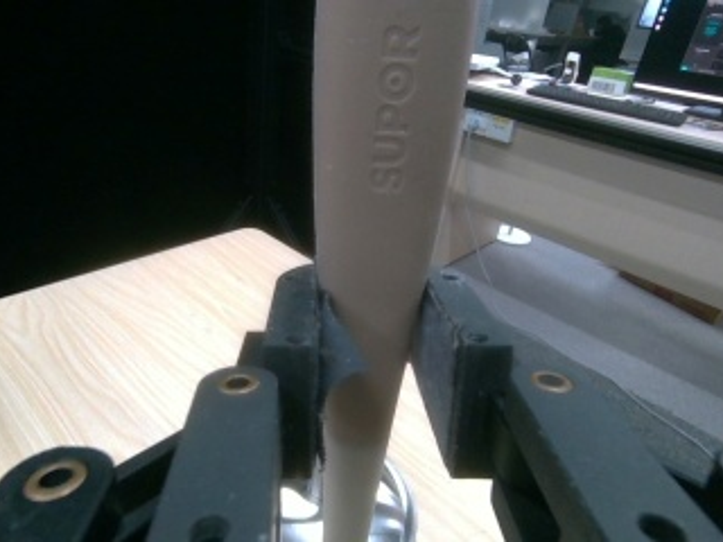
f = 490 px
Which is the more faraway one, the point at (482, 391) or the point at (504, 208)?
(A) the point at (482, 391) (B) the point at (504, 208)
(B) the point at (504, 208)
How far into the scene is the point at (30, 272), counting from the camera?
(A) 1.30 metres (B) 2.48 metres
(A) 1.30 metres
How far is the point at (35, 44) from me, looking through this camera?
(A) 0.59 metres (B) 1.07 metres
(B) 1.07 metres
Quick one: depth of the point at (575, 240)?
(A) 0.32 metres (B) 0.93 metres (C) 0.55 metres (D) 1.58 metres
(D) 1.58 metres
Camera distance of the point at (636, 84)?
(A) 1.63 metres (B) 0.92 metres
(A) 1.63 metres
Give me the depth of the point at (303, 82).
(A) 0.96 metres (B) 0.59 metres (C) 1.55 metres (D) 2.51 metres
(C) 1.55 metres
